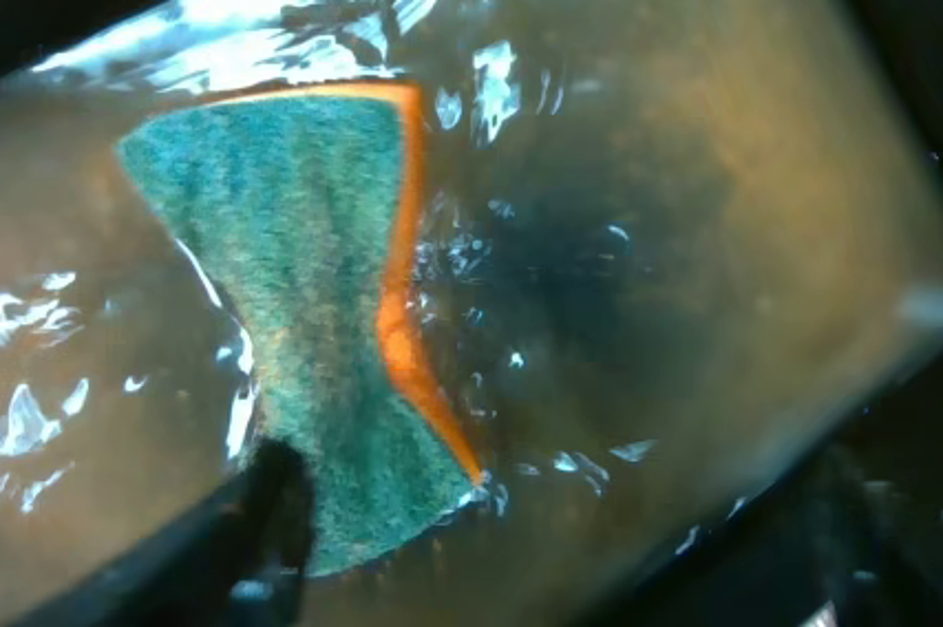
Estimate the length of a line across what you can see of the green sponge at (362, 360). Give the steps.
Actual size ≈ 8.6 cm
Opposite edges: (245, 102), (435, 520)
Size in the image = √((435 - 245)² + (520 - 102)²) = 459 px
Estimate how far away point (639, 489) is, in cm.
17.6
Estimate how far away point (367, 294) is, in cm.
13.1
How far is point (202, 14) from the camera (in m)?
0.149
